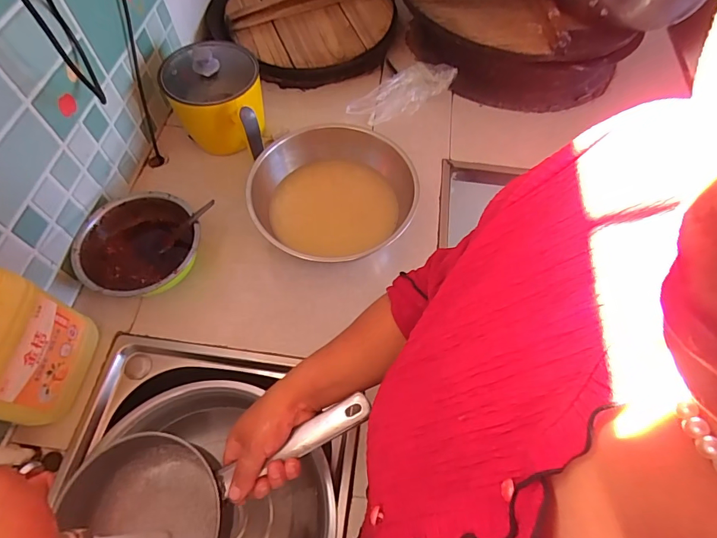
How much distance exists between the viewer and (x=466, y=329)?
27.0 centimetres

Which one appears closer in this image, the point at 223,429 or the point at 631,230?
the point at 631,230

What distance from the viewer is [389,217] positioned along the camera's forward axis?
0.65 metres

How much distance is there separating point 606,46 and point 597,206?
28.01 inches

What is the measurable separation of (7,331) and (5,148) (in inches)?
9.09

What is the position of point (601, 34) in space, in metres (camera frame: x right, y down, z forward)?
(0.431, -0.415, 0.720)

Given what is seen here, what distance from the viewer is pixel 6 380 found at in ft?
1.49

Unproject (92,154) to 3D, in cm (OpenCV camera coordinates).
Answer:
(-42.0, -18.2, 64.4)

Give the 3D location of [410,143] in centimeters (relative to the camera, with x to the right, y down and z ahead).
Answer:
(10.0, -24.0, 77.7)

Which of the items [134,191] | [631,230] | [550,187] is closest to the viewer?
[631,230]

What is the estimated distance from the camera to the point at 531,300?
0.23 m

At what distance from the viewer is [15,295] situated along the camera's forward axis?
0.46 m

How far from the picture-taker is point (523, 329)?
0.23 m

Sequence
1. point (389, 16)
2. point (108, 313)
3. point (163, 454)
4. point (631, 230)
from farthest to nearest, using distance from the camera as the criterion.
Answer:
point (389, 16), point (108, 313), point (163, 454), point (631, 230)

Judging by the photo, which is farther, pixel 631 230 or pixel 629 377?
pixel 631 230

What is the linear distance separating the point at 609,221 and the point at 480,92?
2.192ft

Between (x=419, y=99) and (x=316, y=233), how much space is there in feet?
1.17

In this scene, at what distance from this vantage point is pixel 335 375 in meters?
0.41

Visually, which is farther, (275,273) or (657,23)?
(657,23)

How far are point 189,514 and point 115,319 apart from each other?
0.32 m

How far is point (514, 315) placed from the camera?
241 mm

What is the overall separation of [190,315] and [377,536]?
18.29 inches

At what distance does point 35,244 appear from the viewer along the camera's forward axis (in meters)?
0.56
